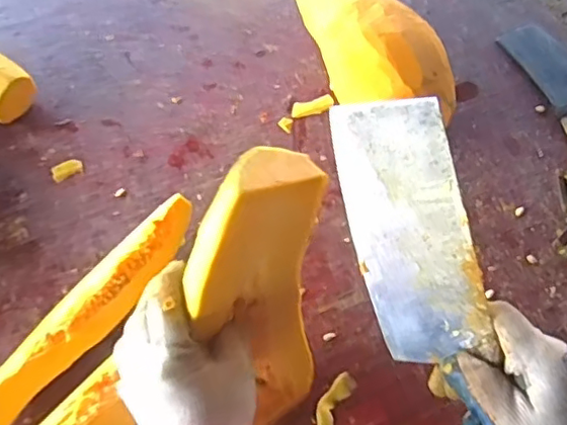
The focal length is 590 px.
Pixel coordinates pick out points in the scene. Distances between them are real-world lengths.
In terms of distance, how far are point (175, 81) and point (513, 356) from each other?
0.62 metres

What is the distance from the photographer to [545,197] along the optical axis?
64.1 cm

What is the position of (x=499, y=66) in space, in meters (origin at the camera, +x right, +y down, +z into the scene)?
(0.288, -0.194, 0.729)

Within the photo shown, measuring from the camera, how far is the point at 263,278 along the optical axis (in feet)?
1.51

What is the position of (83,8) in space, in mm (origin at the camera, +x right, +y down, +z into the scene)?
(-286, -307, 920)

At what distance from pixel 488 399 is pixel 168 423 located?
20.5 cm

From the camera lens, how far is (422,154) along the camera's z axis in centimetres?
34.2

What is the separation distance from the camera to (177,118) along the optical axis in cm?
80.7

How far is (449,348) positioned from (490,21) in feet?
1.78

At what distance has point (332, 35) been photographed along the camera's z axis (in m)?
0.67

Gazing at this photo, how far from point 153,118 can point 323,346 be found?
14.85 inches

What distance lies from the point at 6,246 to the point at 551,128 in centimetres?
65.7

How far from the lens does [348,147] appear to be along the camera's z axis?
371 millimetres

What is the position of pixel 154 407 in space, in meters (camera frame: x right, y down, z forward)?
(-0.077, 0.123, 0.432)

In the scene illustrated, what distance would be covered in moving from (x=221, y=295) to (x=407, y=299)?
12.9 centimetres

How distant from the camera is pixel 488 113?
707mm

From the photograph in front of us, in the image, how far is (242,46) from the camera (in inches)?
32.91

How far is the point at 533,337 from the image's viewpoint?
34.9 cm
